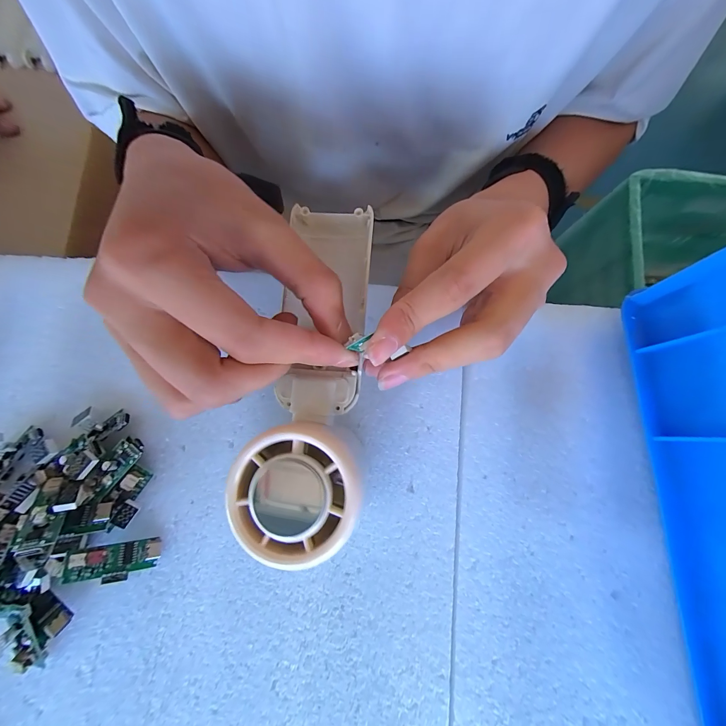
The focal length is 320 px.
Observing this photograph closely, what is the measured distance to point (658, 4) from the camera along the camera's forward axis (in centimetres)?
17.6

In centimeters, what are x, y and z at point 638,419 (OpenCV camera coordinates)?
(16.2, 3.3, 19.0)

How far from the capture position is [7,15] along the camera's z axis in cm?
42.3

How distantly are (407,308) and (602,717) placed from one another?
0.22 m

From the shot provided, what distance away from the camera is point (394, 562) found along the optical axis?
0.17 m

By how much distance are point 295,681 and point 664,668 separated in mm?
188

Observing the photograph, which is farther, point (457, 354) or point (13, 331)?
point (13, 331)

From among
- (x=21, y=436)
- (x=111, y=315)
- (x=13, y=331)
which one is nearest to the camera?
(x=111, y=315)

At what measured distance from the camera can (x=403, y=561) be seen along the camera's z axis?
0.17 meters

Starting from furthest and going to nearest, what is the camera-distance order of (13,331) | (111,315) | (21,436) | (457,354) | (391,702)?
1. (13,331)
2. (21,436)
3. (391,702)
4. (457,354)
5. (111,315)

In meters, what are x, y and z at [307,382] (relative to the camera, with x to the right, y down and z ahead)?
(-0.026, 0.009, 0.153)

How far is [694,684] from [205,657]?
0.807 ft

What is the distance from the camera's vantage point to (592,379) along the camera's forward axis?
0.20m

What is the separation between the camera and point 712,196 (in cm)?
67.8

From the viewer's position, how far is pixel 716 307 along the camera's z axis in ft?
0.52

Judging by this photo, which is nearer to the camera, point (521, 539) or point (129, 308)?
point (129, 308)

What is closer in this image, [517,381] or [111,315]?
[111,315]

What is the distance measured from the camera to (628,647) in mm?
169

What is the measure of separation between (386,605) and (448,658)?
3.9cm

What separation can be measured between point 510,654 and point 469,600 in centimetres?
3.2

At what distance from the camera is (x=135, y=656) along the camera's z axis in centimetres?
16.6

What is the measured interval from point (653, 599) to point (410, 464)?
14.6cm

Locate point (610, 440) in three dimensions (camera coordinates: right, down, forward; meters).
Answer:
(0.145, 0.046, 0.190)
